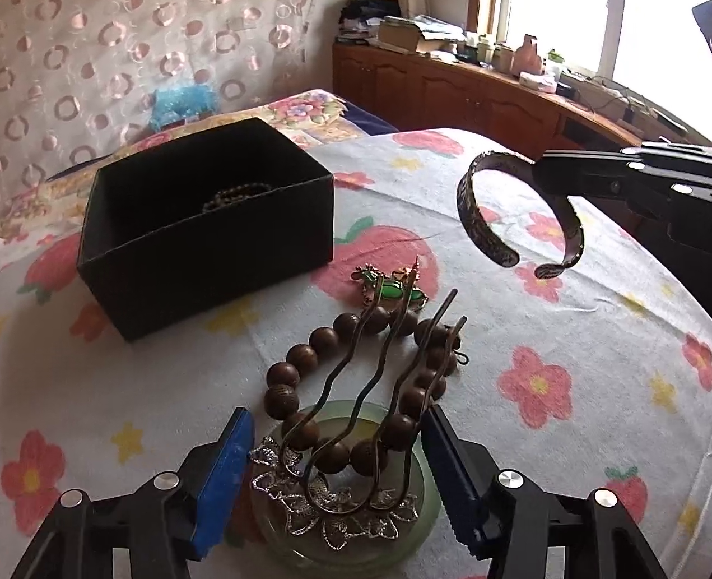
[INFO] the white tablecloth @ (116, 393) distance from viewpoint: 5.2 in
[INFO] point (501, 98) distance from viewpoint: 45.3 in
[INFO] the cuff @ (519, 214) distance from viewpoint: 10.3 in
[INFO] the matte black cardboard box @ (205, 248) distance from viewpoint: 5.8 in
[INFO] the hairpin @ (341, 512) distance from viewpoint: 3.8 in
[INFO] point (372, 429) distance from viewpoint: 4.8 in
